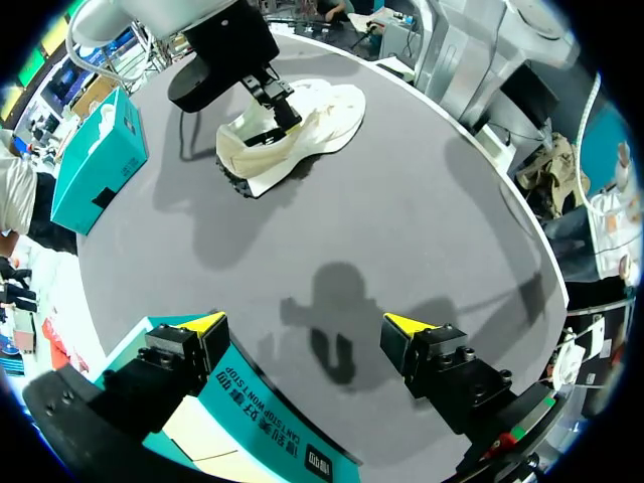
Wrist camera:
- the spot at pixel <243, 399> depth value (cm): 17.8
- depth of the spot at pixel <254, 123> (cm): 28.4
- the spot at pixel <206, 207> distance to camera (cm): 32.5
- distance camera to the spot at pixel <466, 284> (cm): 27.8
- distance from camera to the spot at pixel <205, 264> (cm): 30.0
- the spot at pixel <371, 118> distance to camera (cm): 36.8
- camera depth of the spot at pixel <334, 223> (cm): 31.1
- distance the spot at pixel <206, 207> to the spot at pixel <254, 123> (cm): 15.9
